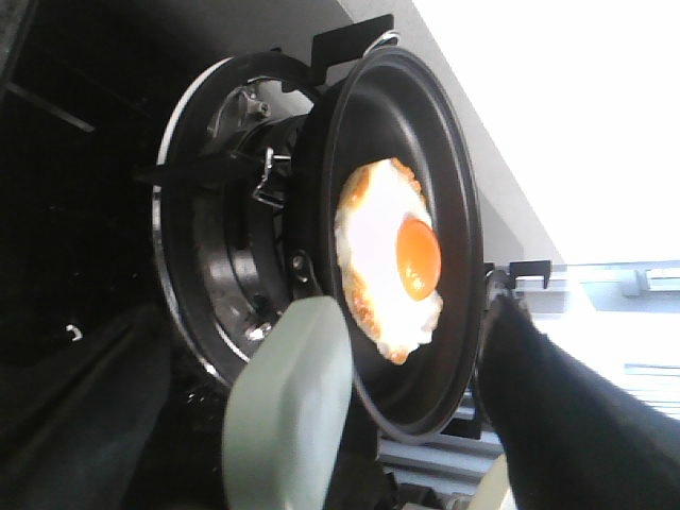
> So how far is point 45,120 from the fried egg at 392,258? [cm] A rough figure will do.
15 centimetres
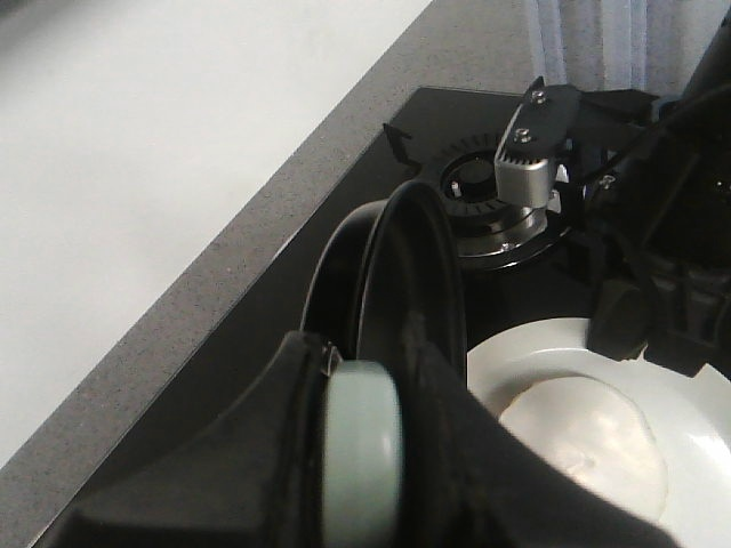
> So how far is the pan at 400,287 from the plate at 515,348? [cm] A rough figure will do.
19 centimetres
